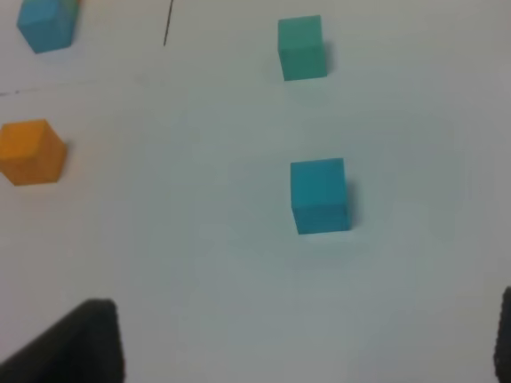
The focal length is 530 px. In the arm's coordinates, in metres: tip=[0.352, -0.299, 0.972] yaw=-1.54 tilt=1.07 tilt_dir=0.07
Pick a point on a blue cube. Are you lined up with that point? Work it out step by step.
Blue cube: at (319, 196)
Going straight down, the gripper lands: below the image
Error right in the image ≈ 0.008 m
Error up in the image ≈ 0.183 m
Image right, in the arm's axes = (cos(yaw), sin(yaw)) = (cos(-1.54), sin(-1.54)) = (0.031, -1.000)
Image up, in the arm's axes = (-sin(yaw), cos(yaw)) = (1.000, 0.031)
Move = error right · image right + error up · image up = 0.008 · (0.031, -1.000) + 0.183 · (1.000, 0.031) = (0.183, -0.002) m
Goal = tip + move = (0.352, -0.299) + (0.183, -0.002) = (0.535, -0.301) m
Length of the move = √(0.183² + (-0.002)²) = 0.183 m
Lined up (within 0.02 m)? 0.183 ≥ 0.02, so no
